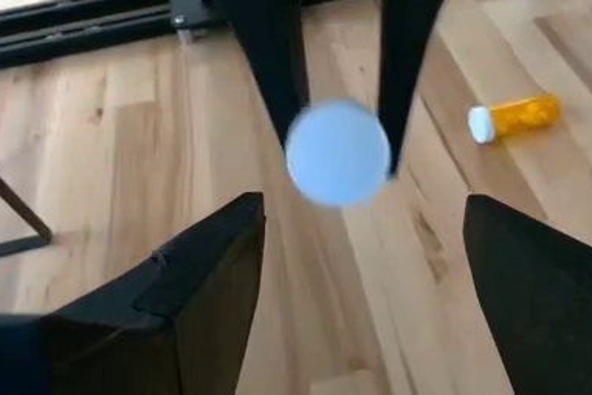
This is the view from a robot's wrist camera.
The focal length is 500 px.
**Question:** How far should I advance the hand so its fingertips are level with the white cap located at column 337, row 152 in millimeters? Return JSON.
**Answer:** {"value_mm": 14}

**Question:** From the jaws, how far left or right is the white cap located at column 337, row 152 in millimeters? Return JSON. Count right as positive.
**Answer:** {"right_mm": -8}

**Question:** vertical offset of the white cap located at column 337, row 152 from the tool axis in the gripper's own frame in millimeters? Return JSON. Count down as positive.
**Answer:** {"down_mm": -10}

